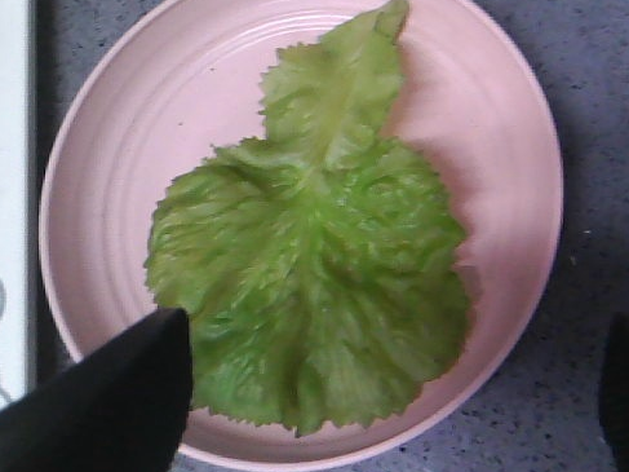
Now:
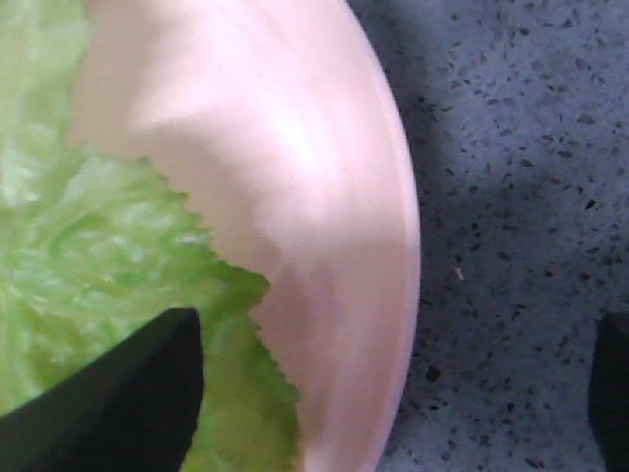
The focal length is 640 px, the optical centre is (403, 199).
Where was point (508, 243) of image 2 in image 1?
[607, 247]
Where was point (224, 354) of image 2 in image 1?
[433, 271]
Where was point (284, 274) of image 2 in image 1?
[469, 237]
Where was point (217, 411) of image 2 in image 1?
[424, 302]
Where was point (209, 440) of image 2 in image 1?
[417, 317]
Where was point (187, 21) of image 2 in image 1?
[436, 83]
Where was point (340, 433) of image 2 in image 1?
[492, 329]
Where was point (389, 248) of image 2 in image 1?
[539, 228]
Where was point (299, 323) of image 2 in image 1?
[474, 266]
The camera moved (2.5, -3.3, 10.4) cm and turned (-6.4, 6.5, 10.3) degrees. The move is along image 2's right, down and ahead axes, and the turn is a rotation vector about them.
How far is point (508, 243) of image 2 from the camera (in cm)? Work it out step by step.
In image 1: (607, 247)
Lens distortion: small
Corrected for the turn = (607, 247) rotated by (6.4, -6.5, -10.3) degrees = (529, 146)
Parallax in y = 146 - 243 = -97 px
Pixels from centre = 146 - 199 = -53 px
Depth = (focal length * move down - pixels from centre * move ahead) / parallax = (640 * (-3.3) - (-53) * 10.4) / (-97) = (-2112 - (-551.2)) / (-97) = -1560.8 / (-97) = 16.1 cm
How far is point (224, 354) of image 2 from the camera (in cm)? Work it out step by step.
In image 1: (433, 271)
Lens distortion: small
Corrected for the turn = (433, 271) rotated by (6.4, -6.5, -10.3) degrees = (367, 200)
Parallax in y = 200 - 354 = -154 px
Pixels from centre = 200 - 199 = 1 px
Depth = (focal length * move down - pixels from centre * move ahead) / parallax = (640 * (-3.3) - 1 * 10.4) / (-154) = (-2112 - 10.4) / (-154) = -2122.4 / (-154) = 13.8 cm
